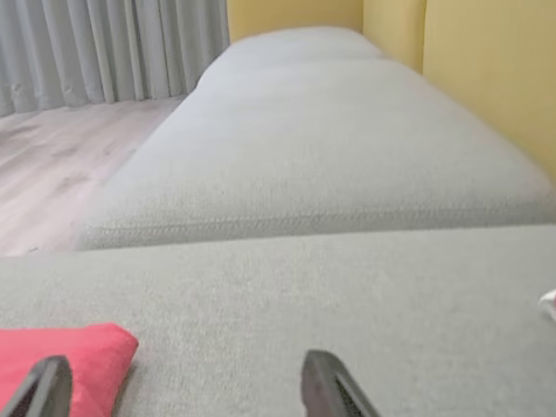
Operator: Is point x=9, y=12 nearer than 2 m to the camera or not?
Robot: nope
Operator: Tell me if point x=47, y=89 is nearer to the camera than 7 m.
Robot: yep
Operator: Between point x=536, y=64 and point x=150, y=33, how far is it?
Robot: 3.19 m
Operator: What's farther from the viewpoint: point x=169, y=105 or point x=536, y=64?
Robot: point x=169, y=105
Operator: Point x=169, y=44 — depth?
Robot: 3.72 m
Operator: Quick one: depth of point x=115, y=123?
Robot: 3.09 m
